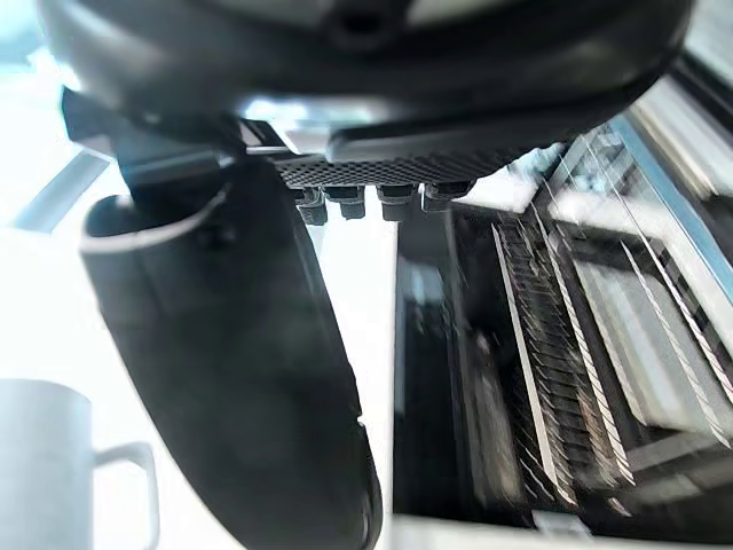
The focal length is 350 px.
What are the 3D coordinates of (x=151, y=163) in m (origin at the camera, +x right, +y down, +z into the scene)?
(-0.031, -0.016, 0.049)

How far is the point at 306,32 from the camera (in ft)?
0.126

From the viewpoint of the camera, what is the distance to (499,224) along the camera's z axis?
2.435ft

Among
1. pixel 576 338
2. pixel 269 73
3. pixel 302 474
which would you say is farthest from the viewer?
pixel 576 338

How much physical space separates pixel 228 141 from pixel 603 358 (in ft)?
2.168

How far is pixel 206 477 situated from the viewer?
0.061 metres

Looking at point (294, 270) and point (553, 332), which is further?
point (553, 332)

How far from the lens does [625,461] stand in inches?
17.60

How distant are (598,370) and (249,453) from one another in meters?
0.624

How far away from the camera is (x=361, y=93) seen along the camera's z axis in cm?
4.4

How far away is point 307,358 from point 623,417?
1.957 ft

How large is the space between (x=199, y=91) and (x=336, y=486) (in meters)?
0.071

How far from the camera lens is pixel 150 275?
4.9cm

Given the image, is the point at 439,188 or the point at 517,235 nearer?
the point at 439,188

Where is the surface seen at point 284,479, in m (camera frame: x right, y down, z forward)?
(-0.016, 0.037, 0.064)

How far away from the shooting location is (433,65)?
42 millimetres

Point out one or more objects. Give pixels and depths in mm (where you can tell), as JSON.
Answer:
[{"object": "rack", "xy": [550, 345], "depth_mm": 563}, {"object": "cup", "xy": [45, 470]}]

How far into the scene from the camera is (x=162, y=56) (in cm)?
4.0
